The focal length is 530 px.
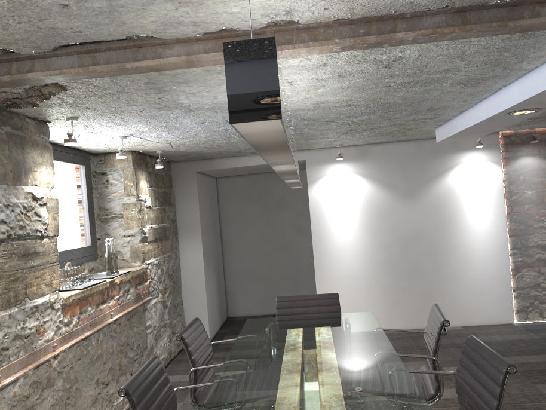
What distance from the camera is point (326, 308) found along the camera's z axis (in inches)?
155

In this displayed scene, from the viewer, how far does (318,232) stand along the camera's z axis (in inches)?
241

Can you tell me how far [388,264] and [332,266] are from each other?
25.1 inches

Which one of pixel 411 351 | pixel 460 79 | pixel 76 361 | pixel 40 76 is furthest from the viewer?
pixel 411 351

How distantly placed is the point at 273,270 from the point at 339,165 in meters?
2.12

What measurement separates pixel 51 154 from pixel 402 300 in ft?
13.9

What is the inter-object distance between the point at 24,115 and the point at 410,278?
4491 mm

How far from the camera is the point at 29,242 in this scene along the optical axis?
2.91 metres

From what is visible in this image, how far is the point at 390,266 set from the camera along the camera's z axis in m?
6.08

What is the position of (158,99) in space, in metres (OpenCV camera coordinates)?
(-0.62, -0.57, 2.87)

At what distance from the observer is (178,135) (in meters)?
4.22

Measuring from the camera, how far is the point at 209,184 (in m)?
7.01

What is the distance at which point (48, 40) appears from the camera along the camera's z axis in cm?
182

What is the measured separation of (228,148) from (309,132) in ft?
3.31

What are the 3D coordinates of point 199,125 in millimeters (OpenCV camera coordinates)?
(-537, -576, 3848)

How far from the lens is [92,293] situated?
365cm

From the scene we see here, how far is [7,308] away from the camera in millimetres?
2653

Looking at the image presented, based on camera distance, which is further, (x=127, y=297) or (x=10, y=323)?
(x=127, y=297)

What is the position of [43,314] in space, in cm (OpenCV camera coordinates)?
(-131, 62, 300)

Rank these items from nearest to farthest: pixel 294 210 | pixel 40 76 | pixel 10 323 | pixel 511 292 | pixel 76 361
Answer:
pixel 40 76 < pixel 10 323 < pixel 76 361 < pixel 511 292 < pixel 294 210

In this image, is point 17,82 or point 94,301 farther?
point 94,301

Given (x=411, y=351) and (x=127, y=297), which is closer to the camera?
(x=127, y=297)

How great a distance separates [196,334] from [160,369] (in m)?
0.71
